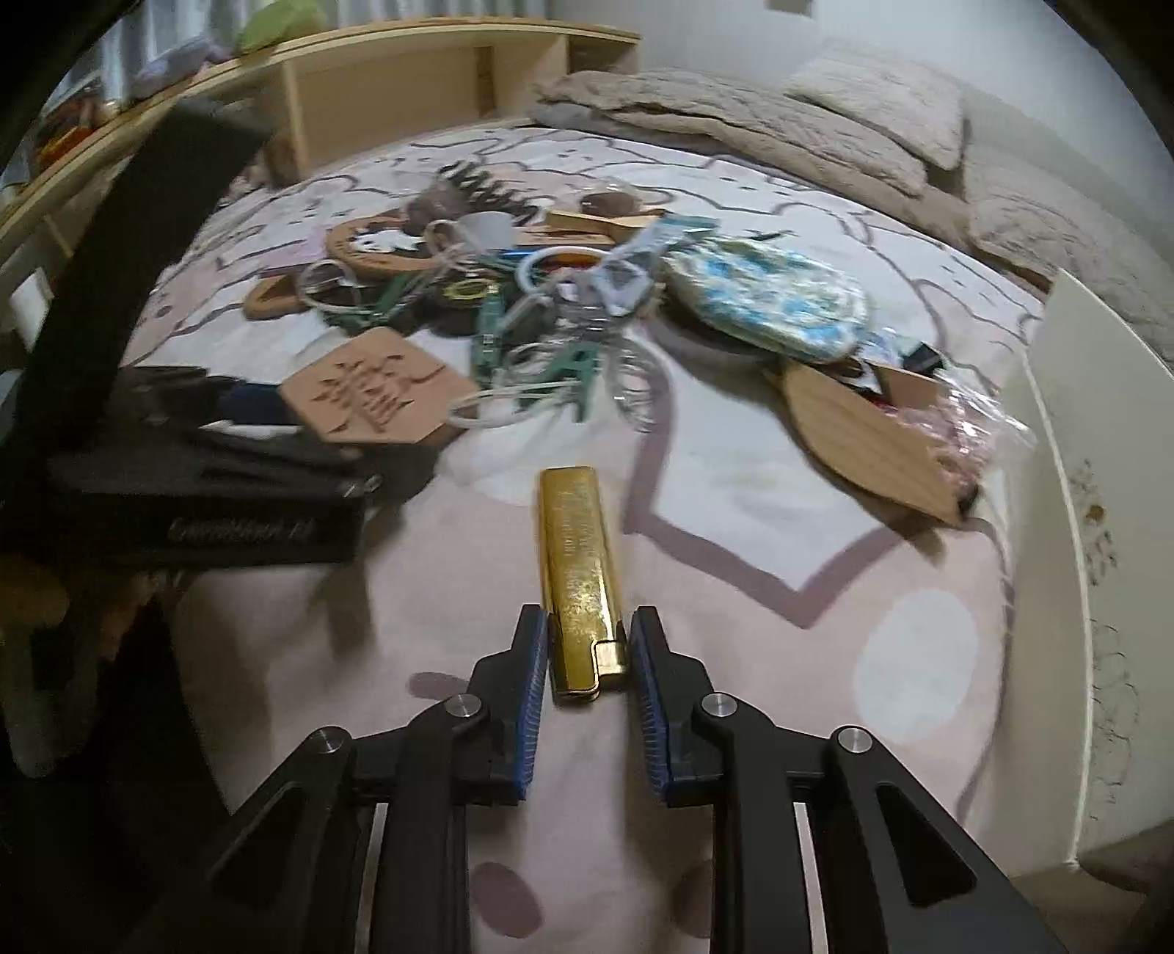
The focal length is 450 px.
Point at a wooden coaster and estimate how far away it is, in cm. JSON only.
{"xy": [376, 389], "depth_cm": 16.7}
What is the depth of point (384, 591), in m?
0.134
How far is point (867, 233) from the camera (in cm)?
41.3
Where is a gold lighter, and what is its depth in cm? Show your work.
Position in the image: (580, 594)
Opposite edges: (543, 587), (614, 579)
Apparent size = sqrt((614 - 543)^2 + (587 - 579)^2) = 71 px
Real size ≈ 2.1 cm
Distance from the camera = focal length * real size / apparent size = 450 * 2.1 / 71 = 13.3 cm
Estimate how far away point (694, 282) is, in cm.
19.7
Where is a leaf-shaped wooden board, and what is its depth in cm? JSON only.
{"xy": [878, 455], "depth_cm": 15.1}
